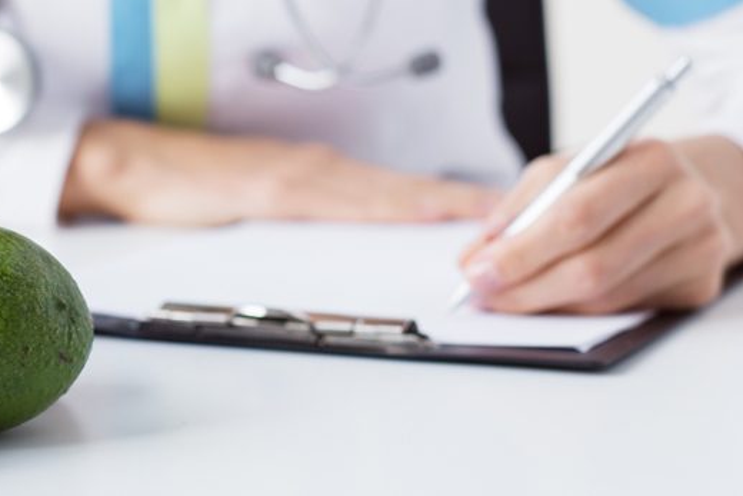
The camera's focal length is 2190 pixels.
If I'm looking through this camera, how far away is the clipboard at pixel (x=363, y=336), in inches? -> 30.8 inches
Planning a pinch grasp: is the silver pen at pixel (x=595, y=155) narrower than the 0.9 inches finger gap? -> Yes
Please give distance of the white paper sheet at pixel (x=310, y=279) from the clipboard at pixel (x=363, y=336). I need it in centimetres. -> 11.3 centimetres
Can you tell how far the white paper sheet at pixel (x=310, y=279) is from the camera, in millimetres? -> 891 millimetres
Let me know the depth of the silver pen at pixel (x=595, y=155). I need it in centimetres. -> 85.5 centimetres
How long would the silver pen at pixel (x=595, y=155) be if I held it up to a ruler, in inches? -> 5.2 inches
